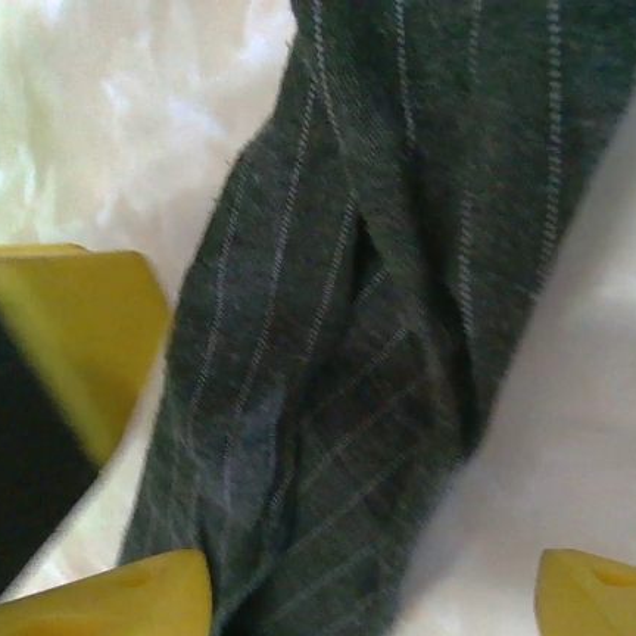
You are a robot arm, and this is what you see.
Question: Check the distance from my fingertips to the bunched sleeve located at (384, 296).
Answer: 5.9 cm

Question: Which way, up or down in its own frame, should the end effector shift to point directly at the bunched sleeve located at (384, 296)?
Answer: up

